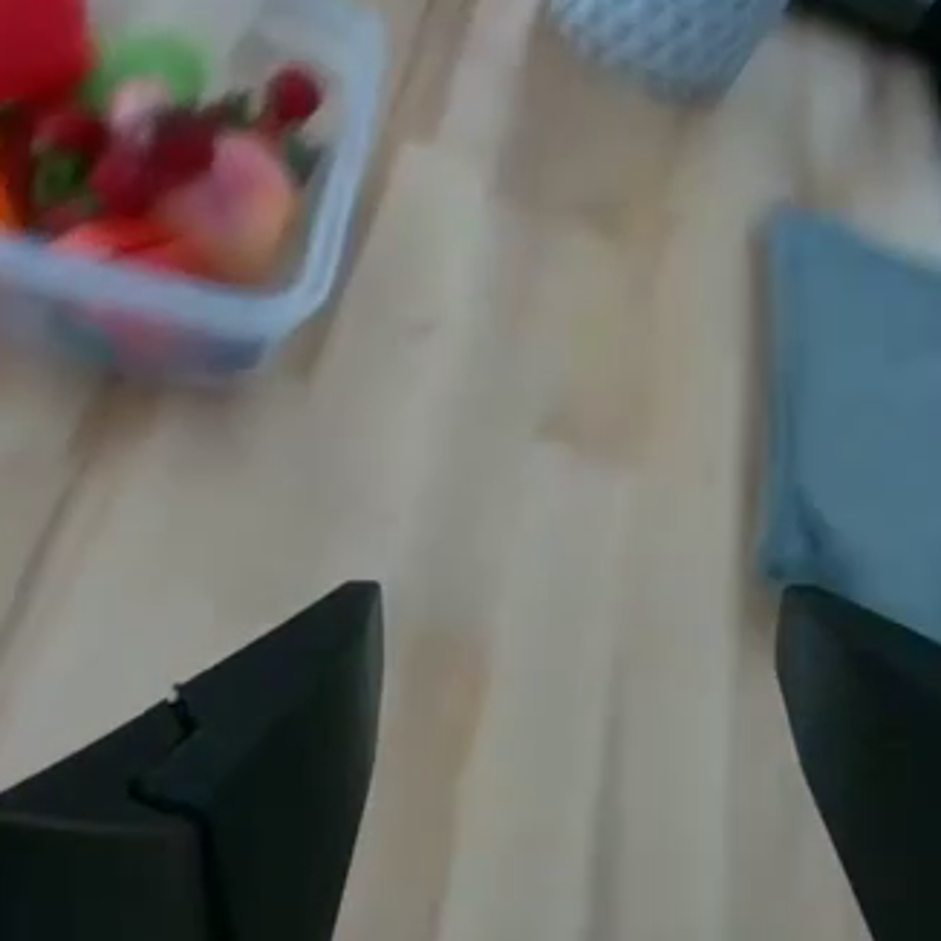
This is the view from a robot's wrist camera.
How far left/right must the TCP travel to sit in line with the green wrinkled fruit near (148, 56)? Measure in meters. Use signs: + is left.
0.134
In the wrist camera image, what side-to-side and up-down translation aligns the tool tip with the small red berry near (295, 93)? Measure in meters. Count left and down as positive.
0.090, -0.065
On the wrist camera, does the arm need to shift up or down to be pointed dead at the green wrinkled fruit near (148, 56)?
up
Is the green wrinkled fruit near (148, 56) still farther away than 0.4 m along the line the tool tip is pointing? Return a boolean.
false
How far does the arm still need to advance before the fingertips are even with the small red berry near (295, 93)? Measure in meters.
0.292
